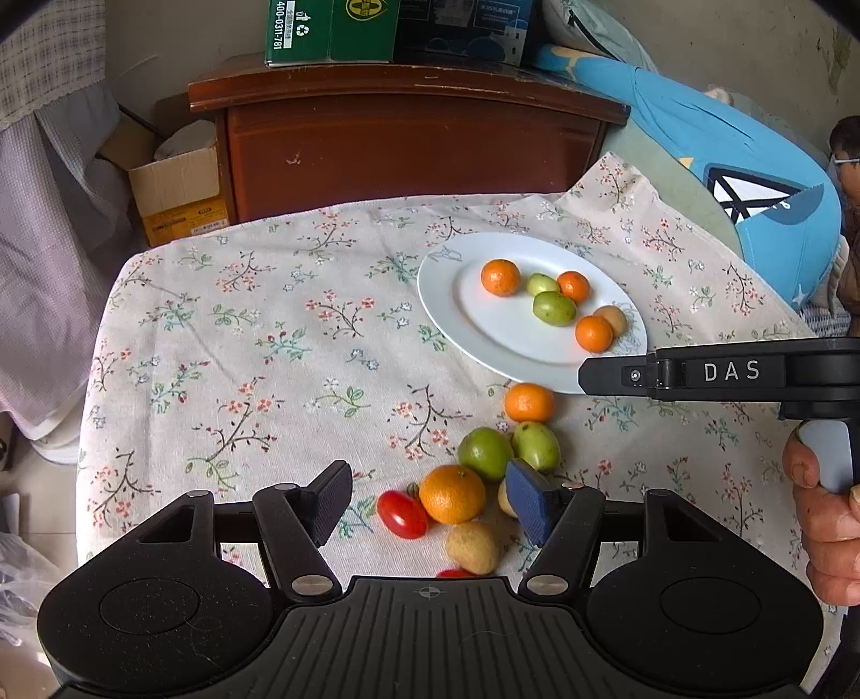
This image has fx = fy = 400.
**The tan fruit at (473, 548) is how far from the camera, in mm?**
180mm

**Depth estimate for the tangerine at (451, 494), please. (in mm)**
195mm

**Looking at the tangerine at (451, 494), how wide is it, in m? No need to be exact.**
0.03m

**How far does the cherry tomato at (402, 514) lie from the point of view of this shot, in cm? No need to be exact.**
19cm

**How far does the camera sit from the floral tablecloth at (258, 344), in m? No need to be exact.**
0.28m

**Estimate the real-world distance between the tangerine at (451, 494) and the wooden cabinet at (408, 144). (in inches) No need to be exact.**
14in

